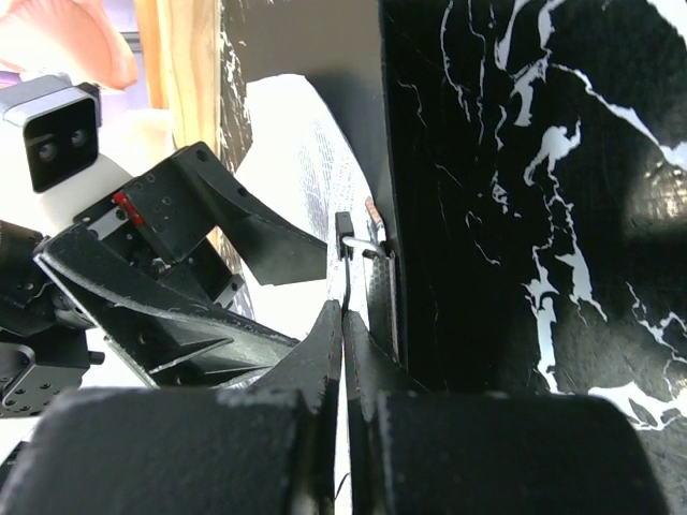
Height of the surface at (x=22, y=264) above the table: 174 millimetres
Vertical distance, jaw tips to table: 55 millimetres
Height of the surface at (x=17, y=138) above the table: 149 millimetres
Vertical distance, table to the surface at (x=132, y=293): 120 millimetres
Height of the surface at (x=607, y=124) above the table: 0 millimetres
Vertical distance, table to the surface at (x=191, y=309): 99 millimetres
